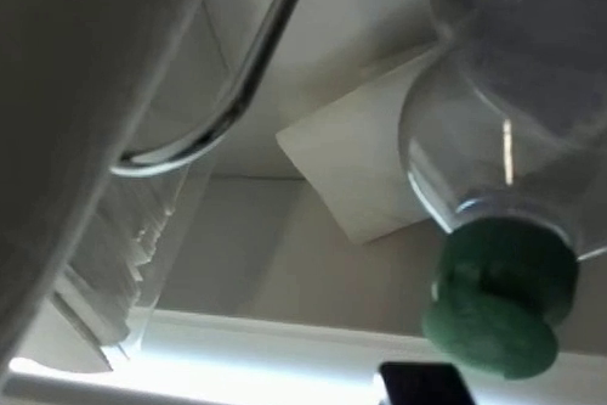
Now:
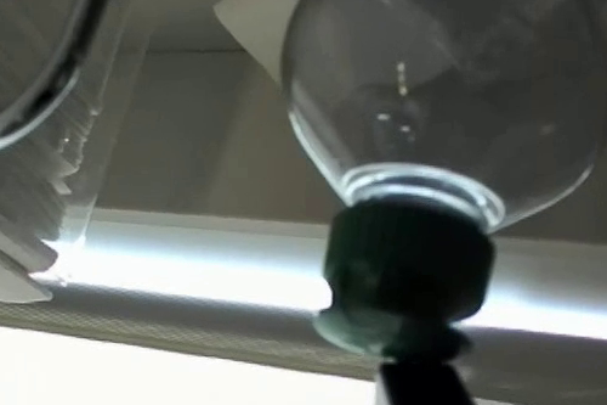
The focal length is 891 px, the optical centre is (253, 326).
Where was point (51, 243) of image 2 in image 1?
[124, 320]
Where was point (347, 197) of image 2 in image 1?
[451, 221]
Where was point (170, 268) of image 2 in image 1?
[208, 372]
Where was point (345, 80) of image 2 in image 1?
[452, 132]
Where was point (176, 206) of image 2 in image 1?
[224, 309]
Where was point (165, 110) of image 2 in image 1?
[219, 225]
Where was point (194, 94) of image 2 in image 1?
[247, 213]
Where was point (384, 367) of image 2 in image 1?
moved
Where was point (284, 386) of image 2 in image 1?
out of view
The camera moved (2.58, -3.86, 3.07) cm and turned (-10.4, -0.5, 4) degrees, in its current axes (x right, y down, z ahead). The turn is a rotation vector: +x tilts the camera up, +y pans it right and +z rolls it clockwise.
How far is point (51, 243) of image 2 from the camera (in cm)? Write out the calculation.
Same point in image 1: (124, 320)
Lens distortion: small
Without the rotation = (124, 320) rotated by (10.4, 0.5, -4) degrees = (124, 165)
Parallax in y = 165 - 243 = -78 px
Pixels from centre = 165 - 326 = -161 px
Depth = (focal length * move down - pixels from centre * move ahead) / parallax = (891 * (-3.86) - (-161) * 3.07) / (-78) = (-3439.26 - (-494.27)) / (-78) = -2944.99 / (-78) = 37.8 cm
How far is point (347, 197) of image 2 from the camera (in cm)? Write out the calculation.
Same point in image 1: (451, 221)
Lens distortion: small
Without the rotation = (451, 221) rotated by (10.4, 0.5, -4) degrees = (453, 37)
Parallax in y = 37 - 197 = -160 px
Pixels from centre = 37 - 326 = -289 px
Depth = (focal length * move down - pixels from centre * move ahead) / parallax = (891 * (-3.86) - (-289) * 3.07) / (-160) = (-3439.26 - (-887.23)) / (-160) = -2552.03 / (-160) = 16.0 cm
